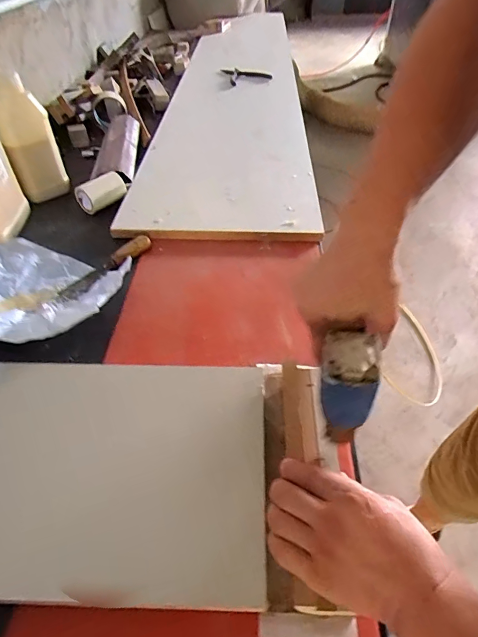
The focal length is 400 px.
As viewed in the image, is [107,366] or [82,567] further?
[107,366]

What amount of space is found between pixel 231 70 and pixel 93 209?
3.187 feet

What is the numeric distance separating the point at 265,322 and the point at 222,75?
119.6cm

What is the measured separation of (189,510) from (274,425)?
5.14 inches

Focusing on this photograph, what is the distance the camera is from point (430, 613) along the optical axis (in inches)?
10.50

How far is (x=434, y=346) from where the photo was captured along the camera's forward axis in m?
1.486

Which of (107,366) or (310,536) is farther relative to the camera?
(107,366)

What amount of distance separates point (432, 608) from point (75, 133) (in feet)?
3.640

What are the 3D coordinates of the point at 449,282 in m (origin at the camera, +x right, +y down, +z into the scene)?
(0.964, -0.167, 1.826)

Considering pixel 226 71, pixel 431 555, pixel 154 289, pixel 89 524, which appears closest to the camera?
pixel 431 555

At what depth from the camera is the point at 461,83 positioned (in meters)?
0.307

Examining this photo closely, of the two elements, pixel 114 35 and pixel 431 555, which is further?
pixel 114 35

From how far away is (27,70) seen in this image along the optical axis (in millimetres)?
1039

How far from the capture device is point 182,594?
1.121 feet

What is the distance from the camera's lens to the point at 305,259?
66.7cm

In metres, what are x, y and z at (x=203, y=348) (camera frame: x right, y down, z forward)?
(-0.047, 0.039, 0.527)

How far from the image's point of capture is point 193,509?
39.4 centimetres

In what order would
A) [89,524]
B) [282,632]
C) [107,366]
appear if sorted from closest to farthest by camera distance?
1. [282,632]
2. [89,524]
3. [107,366]

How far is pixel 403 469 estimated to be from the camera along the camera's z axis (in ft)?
3.821

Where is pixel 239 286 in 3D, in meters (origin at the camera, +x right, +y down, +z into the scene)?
(0.001, -0.050, 0.623)

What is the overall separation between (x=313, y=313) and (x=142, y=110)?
1108mm

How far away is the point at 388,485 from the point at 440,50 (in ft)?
3.643

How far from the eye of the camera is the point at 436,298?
1.725 m
